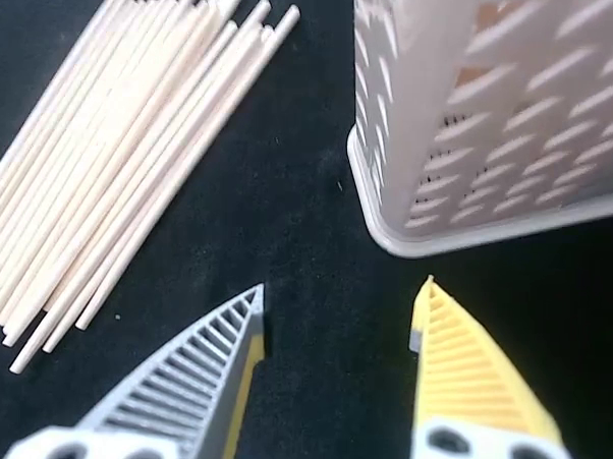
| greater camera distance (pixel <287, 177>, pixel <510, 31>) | Pixel <287, 177>. |
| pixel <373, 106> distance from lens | 5.7 inches. |
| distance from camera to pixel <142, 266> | 8.2 inches. |
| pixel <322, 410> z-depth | 7.1 inches. |
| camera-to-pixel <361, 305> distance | 7.6 inches. |
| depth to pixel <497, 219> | 7.3 inches. |
